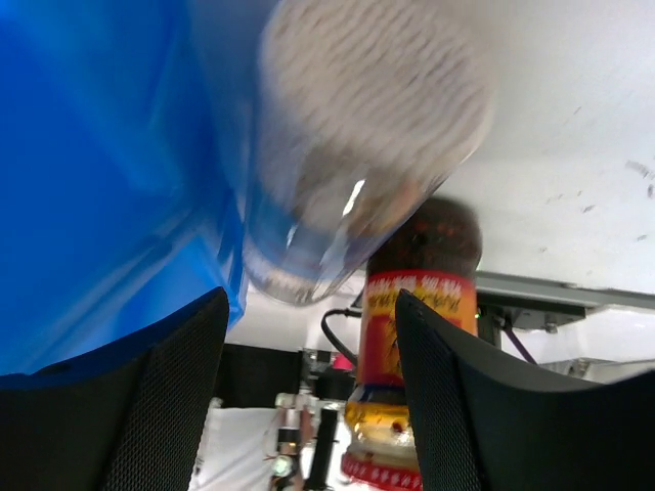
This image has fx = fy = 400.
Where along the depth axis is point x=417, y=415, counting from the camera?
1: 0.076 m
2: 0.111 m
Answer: 2: 0.111 m
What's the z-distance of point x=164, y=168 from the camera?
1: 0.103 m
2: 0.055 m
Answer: 1: 0.103 m
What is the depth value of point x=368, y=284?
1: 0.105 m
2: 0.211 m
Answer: 2: 0.211 m
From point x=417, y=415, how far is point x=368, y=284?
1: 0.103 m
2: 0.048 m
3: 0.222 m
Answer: 1: 0.103 m
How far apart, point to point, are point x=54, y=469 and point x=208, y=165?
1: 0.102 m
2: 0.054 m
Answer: 1: 0.102 m
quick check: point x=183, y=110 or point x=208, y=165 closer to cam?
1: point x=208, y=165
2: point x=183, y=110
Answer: 2: point x=183, y=110
